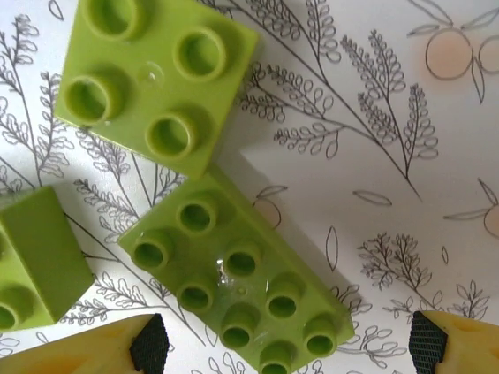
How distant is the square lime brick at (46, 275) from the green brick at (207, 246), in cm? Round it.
4
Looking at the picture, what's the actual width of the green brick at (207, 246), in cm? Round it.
3
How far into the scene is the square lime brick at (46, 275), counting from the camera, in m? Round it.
0.09
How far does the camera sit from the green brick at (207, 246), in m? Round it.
0.09
